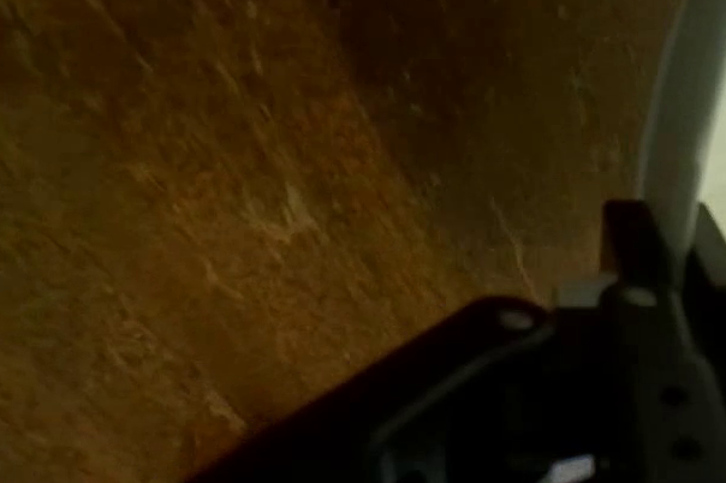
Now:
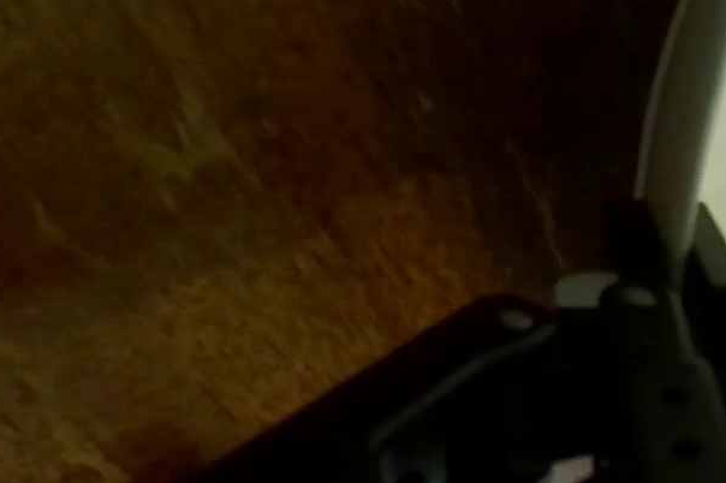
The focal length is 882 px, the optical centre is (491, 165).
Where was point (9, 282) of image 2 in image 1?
[189, 308]
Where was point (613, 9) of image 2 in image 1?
[573, 99]
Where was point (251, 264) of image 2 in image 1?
[321, 291]
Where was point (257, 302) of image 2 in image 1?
[323, 314]
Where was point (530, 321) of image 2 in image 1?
on the gripper
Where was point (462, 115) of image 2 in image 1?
[460, 185]
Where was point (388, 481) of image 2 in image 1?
on the gripper
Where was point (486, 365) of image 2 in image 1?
on the gripper
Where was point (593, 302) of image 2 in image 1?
on the gripper
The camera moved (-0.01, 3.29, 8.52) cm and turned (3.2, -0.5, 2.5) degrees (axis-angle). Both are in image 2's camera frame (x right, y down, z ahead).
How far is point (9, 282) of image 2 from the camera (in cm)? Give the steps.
In image 1: (189, 308)
Lens distortion: small
With the camera's turn undone = (189, 308) rotated by (-3.2, 0.5, -2.5) degrees = (202, 372)
Parallax in x = 202 - 9 = 193 px
Pixels from centre = 202 - 491 = -289 px
Depth = (focal length · move right - pixels from centre · move ahead) / parallax = (882 · (-0.01) - (-289) · 8.52) / 193 = (-8.82 - (-2462.28)) / 193 = 2453.46 / 193 = 12.7 cm
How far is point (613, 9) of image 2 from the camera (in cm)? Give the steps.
In image 1: (573, 99)
Lens distortion: small
With the camera's turn undone = (573, 99) rotated by (-3.2, 0.5, -2.5) degrees = (579, 145)
Parallax in y = 145 - 9 = 136 px
Pixels from centre = 145 - 165 = -20 px
Depth = (focal length · move down - pixels from centre · move ahead) / parallax = (882 · 3.29 - (-20) · 8.52) / 136 = (2901.78 - (-170.4)) / 136 = 3072.18 / 136 = 22.6 cm
